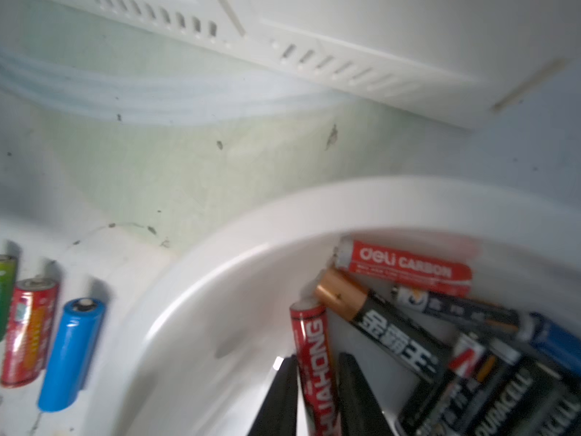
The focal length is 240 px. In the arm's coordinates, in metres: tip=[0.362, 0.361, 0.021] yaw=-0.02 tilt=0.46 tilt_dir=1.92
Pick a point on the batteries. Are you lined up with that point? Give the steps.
Batteries: at (467, 358)
Where the gripper would land: (311, 363)
Error right in the picture: about 0.055 m
Error up in the picture: about 0.008 m
Picture right, in the arm's axes = (cos(yaw), sin(yaw)) = (cos(-0.02), sin(-0.02)) = (1.000, -0.020)
Picture up, in the arm's axes = (-sin(yaw), cos(yaw)) = (0.020, 1.000)
Move = error right * picture right + error up * picture up = 0.055 * (1.000, -0.020) + 0.008 * (0.020, 1.000) = (0.055, 0.007) m
New position = tip + move = (0.362, 0.361) + (0.055, 0.007) = (0.417, 0.368) m
Length of the move = sqrt(0.055^2 + 0.007^2) = 0.055 m
Lined up (within 0.02 m)? 0.055 >= 0.02, so no
